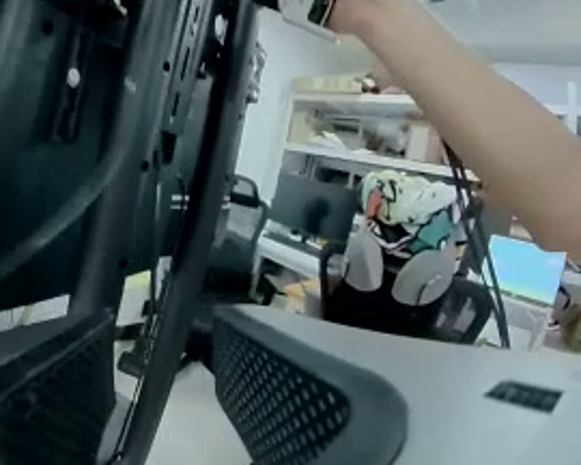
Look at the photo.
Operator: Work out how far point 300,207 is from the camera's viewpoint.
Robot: The camera is 253.7 centimeters from point 300,207.
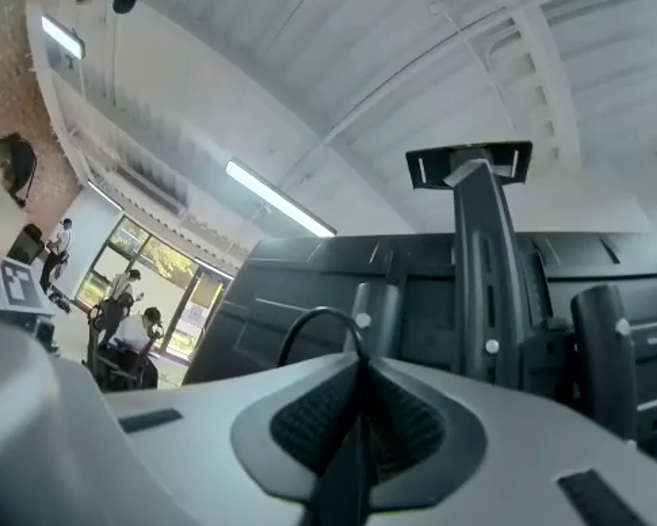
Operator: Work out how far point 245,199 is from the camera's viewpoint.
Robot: The camera is 252.8 centimeters from point 245,199.
